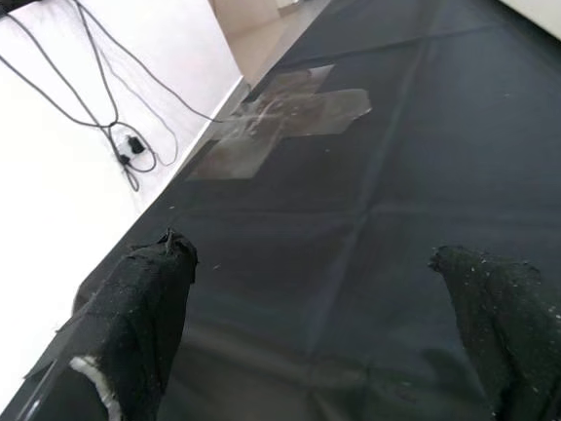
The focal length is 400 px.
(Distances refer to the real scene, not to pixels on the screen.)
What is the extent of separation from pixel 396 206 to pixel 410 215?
0.041ft

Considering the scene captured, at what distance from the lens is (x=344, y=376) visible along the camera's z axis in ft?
0.612

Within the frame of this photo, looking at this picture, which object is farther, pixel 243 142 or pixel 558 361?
pixel 243 142

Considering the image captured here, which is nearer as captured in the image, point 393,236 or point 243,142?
point 393,236

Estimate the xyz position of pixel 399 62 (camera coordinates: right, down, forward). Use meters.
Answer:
(0.120, -0.149, 0.393)

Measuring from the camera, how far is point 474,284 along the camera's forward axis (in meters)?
0.083

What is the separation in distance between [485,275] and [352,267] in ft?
0.477

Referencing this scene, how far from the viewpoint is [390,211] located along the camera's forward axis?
0.799ft

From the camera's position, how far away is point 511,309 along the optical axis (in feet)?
0.231

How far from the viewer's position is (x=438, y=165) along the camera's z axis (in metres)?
0.259

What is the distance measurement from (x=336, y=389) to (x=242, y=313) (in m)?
0.073

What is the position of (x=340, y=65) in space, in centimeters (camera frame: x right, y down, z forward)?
(6.7, -16.1, 43.8)

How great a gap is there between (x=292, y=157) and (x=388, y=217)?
119mm

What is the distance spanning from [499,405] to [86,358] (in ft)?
0.247

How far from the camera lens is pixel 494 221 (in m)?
0.209

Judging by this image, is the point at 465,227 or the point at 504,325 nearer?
the point at 504,325

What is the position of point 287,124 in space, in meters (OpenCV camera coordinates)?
(0.008, -0.083, 0.382)

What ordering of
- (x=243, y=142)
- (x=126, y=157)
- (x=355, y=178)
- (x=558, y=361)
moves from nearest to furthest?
(x=558, y=361) < (x=355, y=178) < (x=243, y=142) < (x=126, y=157)

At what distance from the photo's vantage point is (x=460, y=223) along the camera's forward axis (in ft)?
0.711

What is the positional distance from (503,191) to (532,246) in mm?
43

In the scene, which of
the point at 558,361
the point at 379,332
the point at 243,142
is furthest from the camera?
the point at 243,142

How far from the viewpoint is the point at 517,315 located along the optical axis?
6.9 cm

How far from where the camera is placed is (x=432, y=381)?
0.547ft
